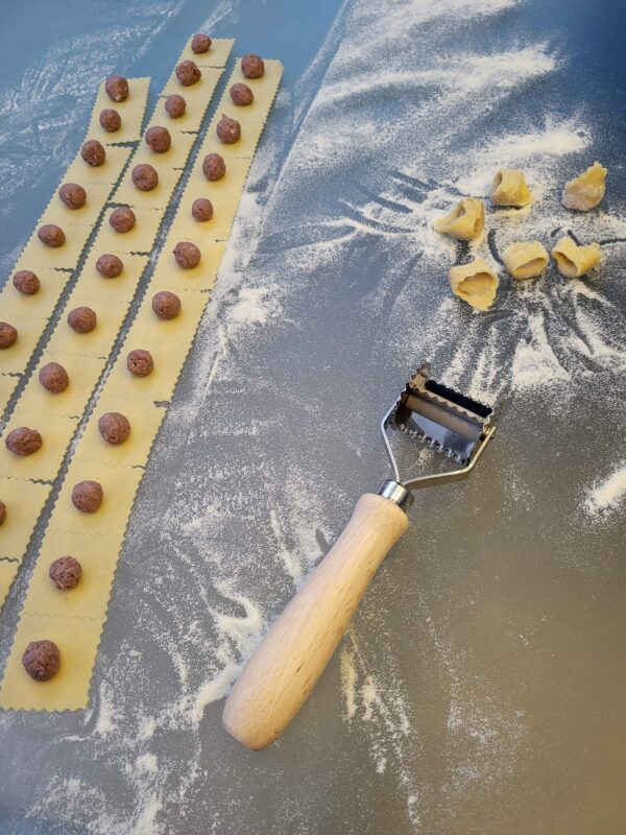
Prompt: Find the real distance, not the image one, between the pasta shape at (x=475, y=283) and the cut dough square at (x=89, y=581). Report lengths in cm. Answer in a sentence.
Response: The distance separating the pasta shape at (x=475, y=283) and the cut dough square at (x=89, y=581) is roughly 25.6 centimeters.

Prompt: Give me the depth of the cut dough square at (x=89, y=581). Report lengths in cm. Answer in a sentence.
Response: From where the picture was taken, the cut dough square at (x=89, y=581) is about 50.6 centimeters away.

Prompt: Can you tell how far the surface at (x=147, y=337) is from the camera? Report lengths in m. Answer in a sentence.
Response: Measured from the camera, the surface at (x=147, y=337) is 0.581 meters away.

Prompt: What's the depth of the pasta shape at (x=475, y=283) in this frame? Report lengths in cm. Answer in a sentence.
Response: From where the picture was taken, the pasta shape at (x=475, y=283) is about 57.8 centimeters away.

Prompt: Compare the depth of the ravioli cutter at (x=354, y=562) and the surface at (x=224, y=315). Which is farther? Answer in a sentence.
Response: Seen from the camera, of the ravioli cutter at (x=354, y=562) and the surface at (x=224, y=315) the further one is the surface at (x=224, y=315).

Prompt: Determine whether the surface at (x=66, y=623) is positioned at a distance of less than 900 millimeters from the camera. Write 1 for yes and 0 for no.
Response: 1

